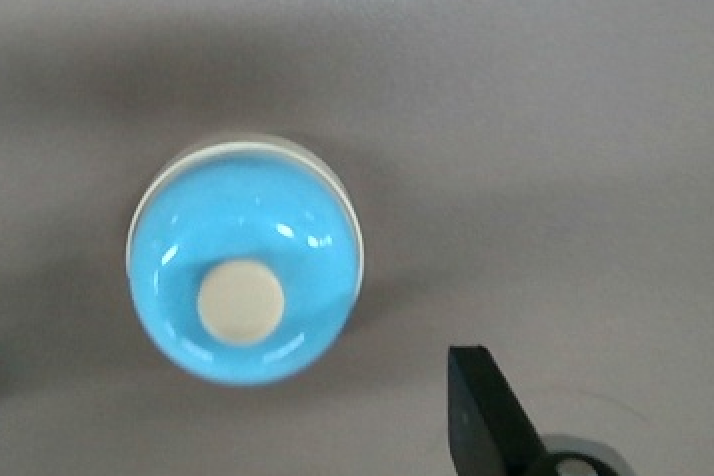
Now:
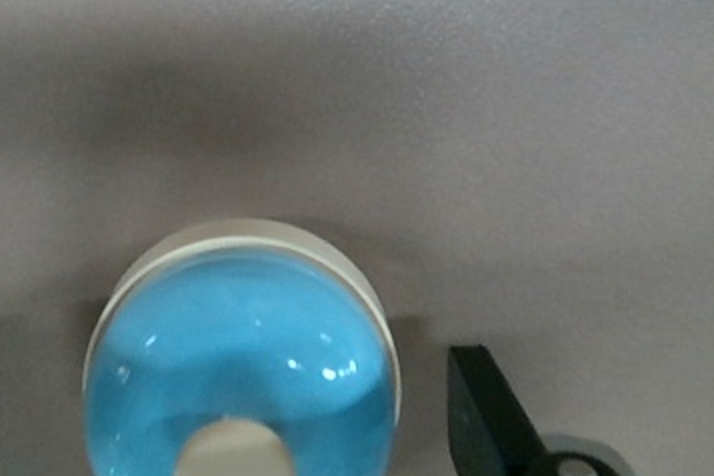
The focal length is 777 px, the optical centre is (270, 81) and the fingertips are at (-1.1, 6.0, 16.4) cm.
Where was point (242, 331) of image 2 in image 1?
[245, 208]
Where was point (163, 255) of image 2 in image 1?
[184, 157]
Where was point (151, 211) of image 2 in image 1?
[177, 128]
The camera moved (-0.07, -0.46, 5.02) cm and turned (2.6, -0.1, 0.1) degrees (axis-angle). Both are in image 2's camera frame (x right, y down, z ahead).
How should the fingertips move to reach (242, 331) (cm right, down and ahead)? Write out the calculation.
Same point in image 1: (245, 208)
Lens distortion: small
Corrected for the turn = (245, 208) rotated by (-2.6, 0.1, -0.1) degrees = (246, 245)
Disparity in y = 245 - 331 = -86 px
Pixels from centre = 245 - 81 = 164 px
Depth = (focal length · move down - pixels from centre · move ahead) / disparity = (777 · (-0.46) - 164 · 5.02) / (-86) = (-357.42 - 823.28) / (-86) = -1180.7 / (-86) = 13.7 cm
Right of the camera = (x - centre x) · depth / focal length = (242 - 270) · 13.7 / 777 = -0.5 cm
Down from the camera = (y - centre y) · depth / focal length = (331 - 81) · 13.7 / 777 = 4.4 cm
Offset = (right, down, depth) - fingertips = (-0.5, 4.4, 13.7) - (-1.1, 6.0, 16.4) = (0.6, -1.6, -2.7) cm
Between the fingers? no
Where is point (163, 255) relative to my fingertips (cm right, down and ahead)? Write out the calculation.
Same point in image 1: (184, 157)
Lens distortion: small
Corrected for the turn = (184, 157) rotated by (-2.6, 0.1, -0.1) degrees = (185, 193)
Disparity in y = 193 - 255 = -62 px
Pixels from centre = 193 - 81 = 112 px
Depth = (focal length · move down - pixels from centre · move ahead) / disparity = (777 · (-0.46) - 112 · 5.02) / (-62) = (-357.42 - 562.24) / (-62) = -919.66 / (-62) = 14.8 cm
Right of the camera = (x - centre x) · depth / focal length = (163 - 270) · 14.8 / 777 = -2.0 cm
Down from the camera = (y - centre y) · depth / focal length = (255 - 81) · 14.8 / 777 = 3.3 cm
Offset = (right, down, depth) - fingertips = (-2.0, 3.3, 14.8) - (-1.1, 6.0, 16.4) = (-0.9, -2.7, -1.6) cm
Between the fingers? no
